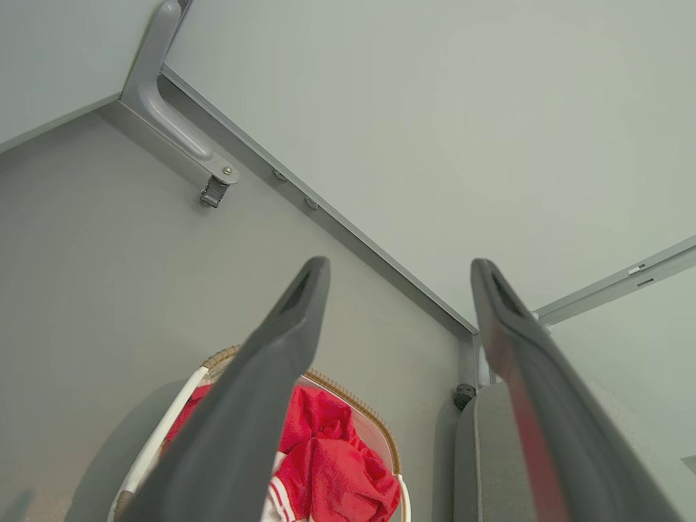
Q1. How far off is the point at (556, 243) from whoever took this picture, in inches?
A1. 27.6 in

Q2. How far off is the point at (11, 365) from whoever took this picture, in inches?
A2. 16.0 in

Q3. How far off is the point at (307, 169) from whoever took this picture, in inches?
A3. 28.5 in

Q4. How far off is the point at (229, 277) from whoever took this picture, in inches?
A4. 24.7 in

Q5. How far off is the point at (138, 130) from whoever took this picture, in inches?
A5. 25.7 in

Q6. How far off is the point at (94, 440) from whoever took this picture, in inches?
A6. 16.5 in

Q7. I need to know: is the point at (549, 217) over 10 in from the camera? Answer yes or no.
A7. Yes

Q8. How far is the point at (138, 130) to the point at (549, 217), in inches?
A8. 30.9 in

